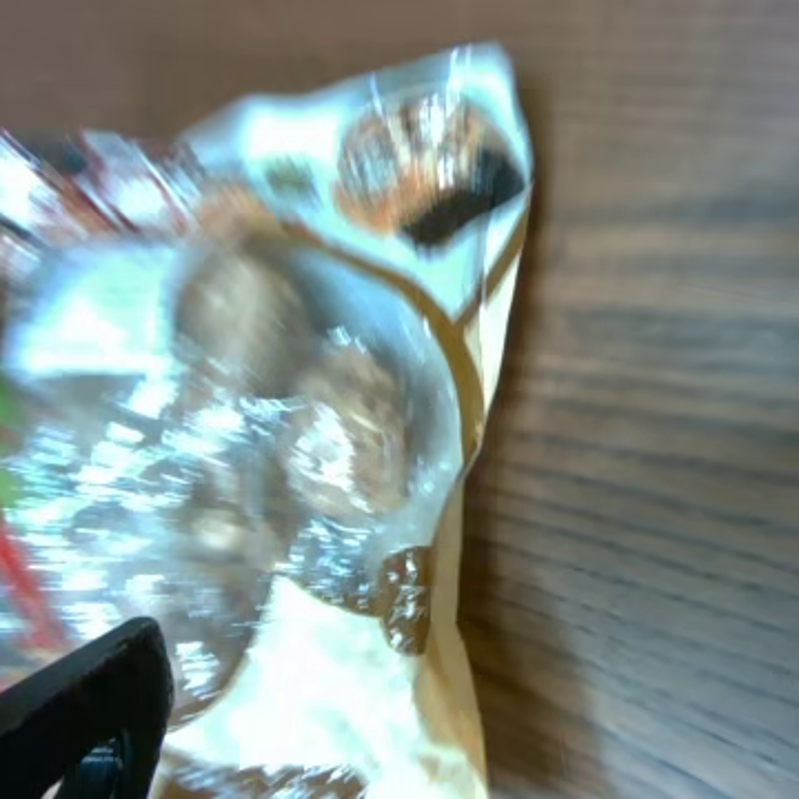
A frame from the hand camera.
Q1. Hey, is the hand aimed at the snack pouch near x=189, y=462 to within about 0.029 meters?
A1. No.

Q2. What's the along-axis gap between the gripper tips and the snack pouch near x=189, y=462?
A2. 0.070 meters.

